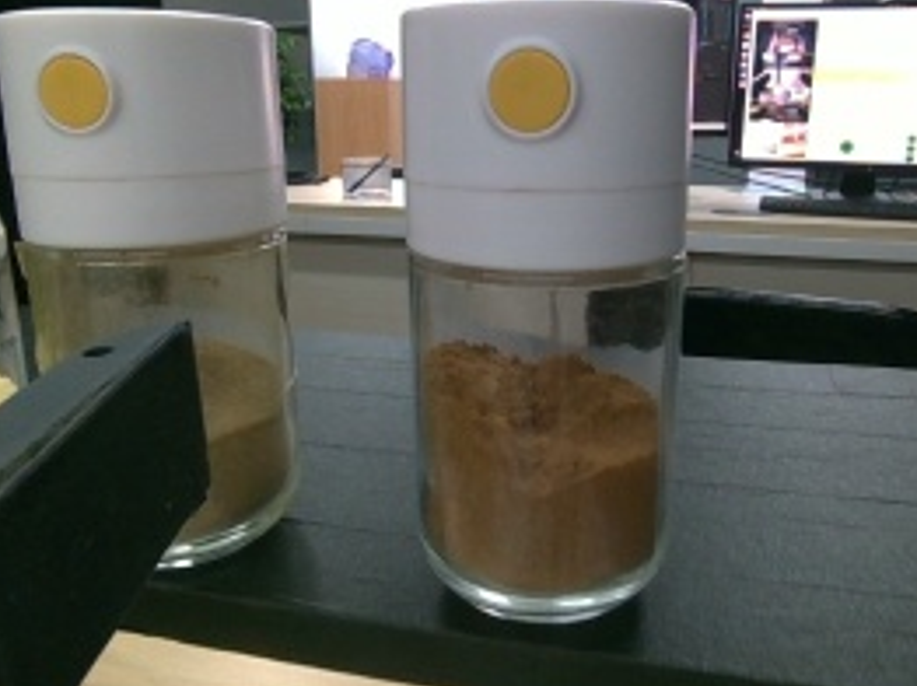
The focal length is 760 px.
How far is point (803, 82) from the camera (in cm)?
162.4
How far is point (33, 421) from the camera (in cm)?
6.6
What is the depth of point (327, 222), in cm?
161.8
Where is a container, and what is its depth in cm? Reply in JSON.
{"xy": [547, 99], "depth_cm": 12.9}
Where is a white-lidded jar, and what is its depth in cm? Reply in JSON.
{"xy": [134, 85], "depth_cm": 15.0}
